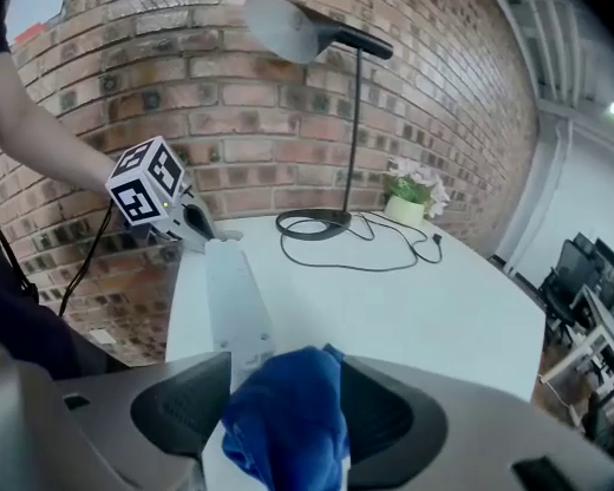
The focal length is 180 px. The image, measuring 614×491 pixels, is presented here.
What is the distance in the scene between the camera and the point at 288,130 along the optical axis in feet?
1.254

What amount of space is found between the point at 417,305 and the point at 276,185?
1.302 feet

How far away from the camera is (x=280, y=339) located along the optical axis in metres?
0.178

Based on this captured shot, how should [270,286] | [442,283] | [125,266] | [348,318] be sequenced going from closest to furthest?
[348,318] → [270,286] → [442,283] → [125,266]

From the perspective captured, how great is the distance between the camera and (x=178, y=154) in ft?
0.993

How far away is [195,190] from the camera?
0.357 meters

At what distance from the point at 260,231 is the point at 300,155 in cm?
21.9

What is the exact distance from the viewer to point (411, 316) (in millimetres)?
229

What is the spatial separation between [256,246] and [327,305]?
18.0 centimetres

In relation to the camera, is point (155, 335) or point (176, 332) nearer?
point (176, 332)

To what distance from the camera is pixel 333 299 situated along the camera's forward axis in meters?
0.241

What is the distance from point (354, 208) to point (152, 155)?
21.51 inches

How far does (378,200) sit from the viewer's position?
24.05 inches

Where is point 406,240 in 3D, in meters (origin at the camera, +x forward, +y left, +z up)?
(0.447, -0.264, 0.018)

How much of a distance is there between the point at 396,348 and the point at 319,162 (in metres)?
0.443

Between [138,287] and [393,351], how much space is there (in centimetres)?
63.2

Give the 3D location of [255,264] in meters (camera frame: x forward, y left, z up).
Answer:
(0.284, 0.085, -0.032)

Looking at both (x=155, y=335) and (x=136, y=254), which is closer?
(x=136, y=254)

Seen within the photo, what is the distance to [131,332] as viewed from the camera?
1.406ft

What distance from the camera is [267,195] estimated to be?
1.451ft

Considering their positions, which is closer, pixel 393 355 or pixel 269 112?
pixel 393 355

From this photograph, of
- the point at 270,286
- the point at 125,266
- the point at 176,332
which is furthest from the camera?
the point at 125,266

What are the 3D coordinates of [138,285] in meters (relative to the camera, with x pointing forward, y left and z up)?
(0.378, 0.488, -0.105)
